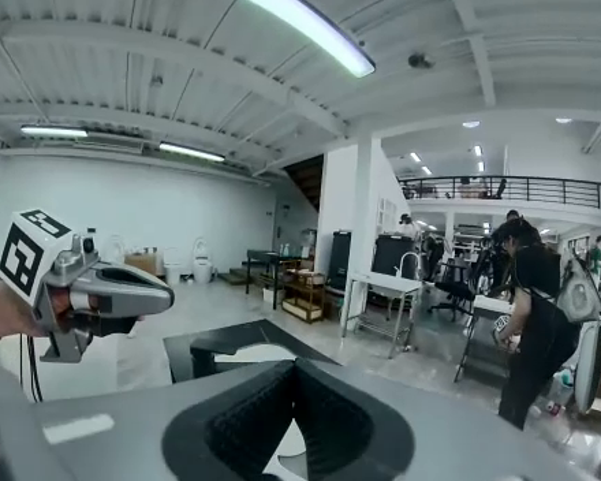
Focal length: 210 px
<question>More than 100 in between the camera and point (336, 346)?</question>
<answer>No</answer>
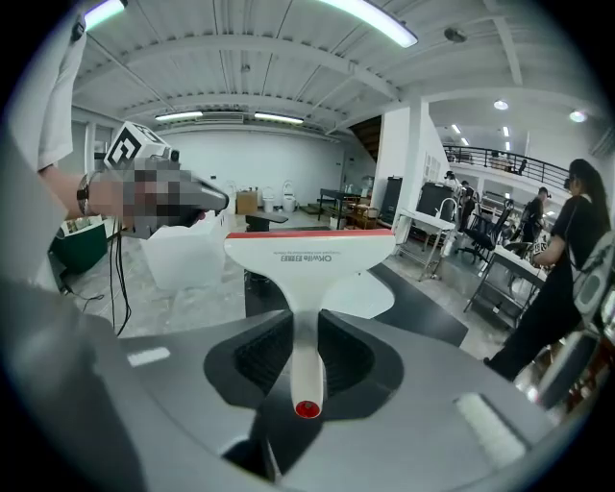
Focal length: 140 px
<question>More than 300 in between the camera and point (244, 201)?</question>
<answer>No</answer>
